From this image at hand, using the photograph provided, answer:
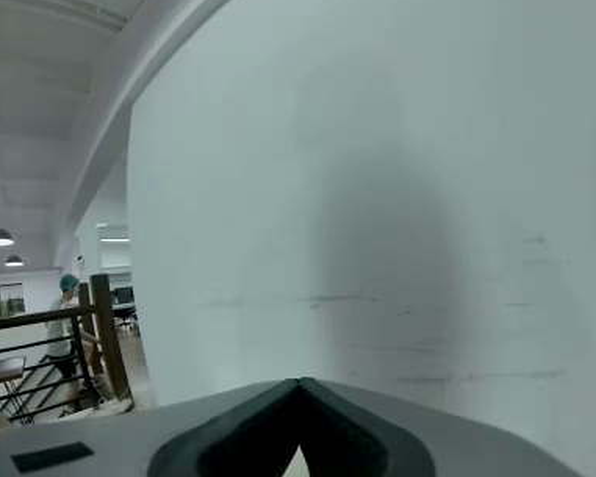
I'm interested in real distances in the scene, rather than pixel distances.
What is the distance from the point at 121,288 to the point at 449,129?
223.21 inches

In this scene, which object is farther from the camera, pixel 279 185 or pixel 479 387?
pixel 279 185

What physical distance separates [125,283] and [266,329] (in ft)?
16.924

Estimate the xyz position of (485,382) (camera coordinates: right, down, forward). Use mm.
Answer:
(297, 219, 269)

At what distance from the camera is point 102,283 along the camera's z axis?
172.4 centimetres

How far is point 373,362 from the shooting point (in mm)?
380

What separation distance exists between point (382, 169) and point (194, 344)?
2.424 ft

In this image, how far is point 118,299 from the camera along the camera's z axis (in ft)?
13.710

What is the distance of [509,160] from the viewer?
278mm

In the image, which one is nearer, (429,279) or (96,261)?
(429,279)

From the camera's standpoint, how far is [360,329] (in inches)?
15.69

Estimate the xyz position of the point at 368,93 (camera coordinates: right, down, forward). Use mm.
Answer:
(130, -277, 405)

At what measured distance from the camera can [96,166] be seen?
1.598m

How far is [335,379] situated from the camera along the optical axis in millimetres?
418

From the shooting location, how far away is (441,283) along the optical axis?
329 mm

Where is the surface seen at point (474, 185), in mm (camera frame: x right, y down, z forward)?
(267, -86, 308)

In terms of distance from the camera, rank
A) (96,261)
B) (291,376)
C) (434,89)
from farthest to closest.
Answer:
1. (96,261)
2. (291,376)
3. (434,89)

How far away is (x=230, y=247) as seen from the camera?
593mm

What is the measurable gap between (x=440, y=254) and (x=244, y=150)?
491 mm

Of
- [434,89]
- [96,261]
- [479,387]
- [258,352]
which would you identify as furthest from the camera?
[96,261]

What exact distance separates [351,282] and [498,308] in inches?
9.66

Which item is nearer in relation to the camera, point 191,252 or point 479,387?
point 479,387

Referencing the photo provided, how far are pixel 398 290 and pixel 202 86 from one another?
32.90 inches
